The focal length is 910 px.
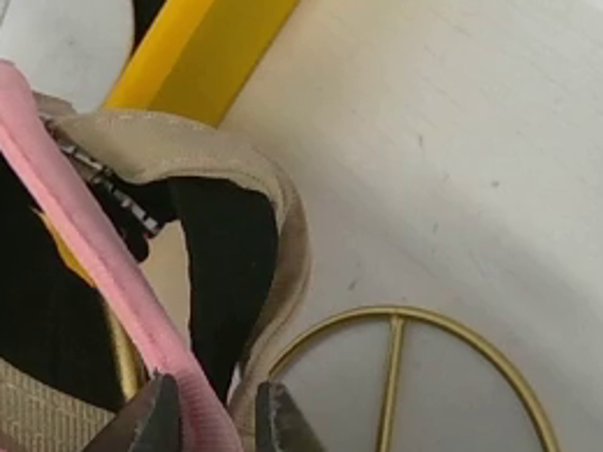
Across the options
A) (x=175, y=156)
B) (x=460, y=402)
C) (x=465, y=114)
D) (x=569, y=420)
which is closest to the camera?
(x=175, y=156)

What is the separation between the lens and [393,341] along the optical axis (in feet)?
1.095

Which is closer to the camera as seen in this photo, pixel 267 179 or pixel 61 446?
pixel 61 446

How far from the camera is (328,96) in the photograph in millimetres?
382

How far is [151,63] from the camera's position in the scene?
0.363 metres

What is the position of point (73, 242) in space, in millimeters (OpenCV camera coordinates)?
(-38, 3, 151)

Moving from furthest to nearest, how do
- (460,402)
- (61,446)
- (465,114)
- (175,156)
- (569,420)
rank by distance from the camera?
(465,114), (460,402), (569,420), (175,156), (61,446)

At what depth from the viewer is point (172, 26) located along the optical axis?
0.358 metres

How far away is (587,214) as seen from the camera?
0.984ft

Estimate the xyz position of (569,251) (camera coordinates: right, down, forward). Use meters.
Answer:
(0.087, 0.009, 0.301)

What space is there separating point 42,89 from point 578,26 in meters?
0.216

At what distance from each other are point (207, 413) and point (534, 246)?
191mm

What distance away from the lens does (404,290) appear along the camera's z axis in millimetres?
338

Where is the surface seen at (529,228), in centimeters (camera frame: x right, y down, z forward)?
(7.7, 0.1, 31.2)

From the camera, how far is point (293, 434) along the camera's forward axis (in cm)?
11.4

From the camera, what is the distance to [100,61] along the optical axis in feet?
1.231

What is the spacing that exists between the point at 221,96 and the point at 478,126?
12.5cm

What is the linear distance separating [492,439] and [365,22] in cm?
17.5

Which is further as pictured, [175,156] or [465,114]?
[465,114]

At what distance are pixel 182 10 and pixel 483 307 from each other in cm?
16.1

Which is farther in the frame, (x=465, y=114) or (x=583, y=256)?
(x=465, y=114)

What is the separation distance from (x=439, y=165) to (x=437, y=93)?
0.093 feet

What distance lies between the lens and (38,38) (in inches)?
15.57
